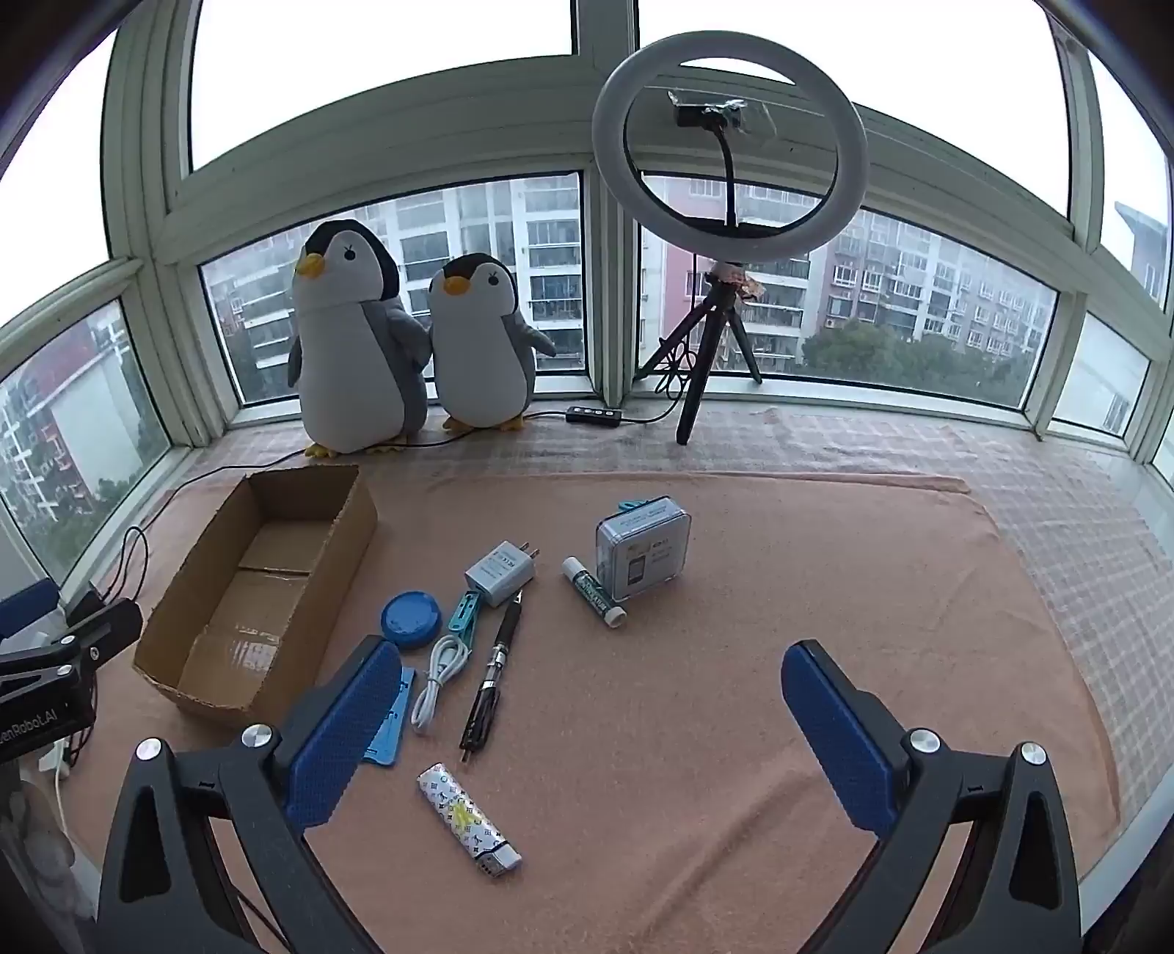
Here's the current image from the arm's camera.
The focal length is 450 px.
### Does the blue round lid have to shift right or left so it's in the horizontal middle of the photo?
right

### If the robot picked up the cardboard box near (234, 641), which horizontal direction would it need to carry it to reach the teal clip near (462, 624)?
right

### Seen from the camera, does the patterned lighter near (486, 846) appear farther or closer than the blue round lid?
closer

